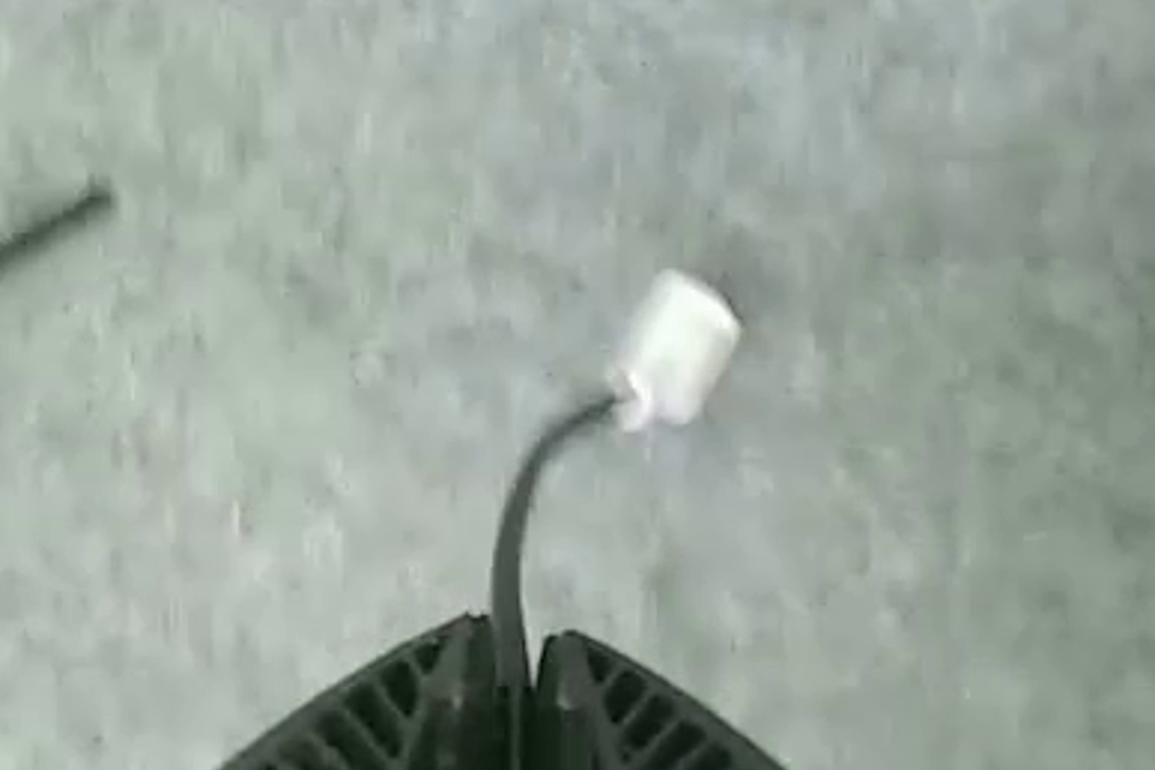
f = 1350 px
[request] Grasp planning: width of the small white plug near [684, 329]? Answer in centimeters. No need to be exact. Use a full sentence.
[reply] The width across the small white plug near [684, 329] works out to 2 centimeters.
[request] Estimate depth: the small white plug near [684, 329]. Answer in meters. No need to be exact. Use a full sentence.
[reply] In camera coordinates, the small white plug near [684, 329] has a depth of 0.28 meters.
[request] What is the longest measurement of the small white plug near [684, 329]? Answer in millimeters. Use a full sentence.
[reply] The estimated length of the small white plug near [684, 329] is 32 millimeters.
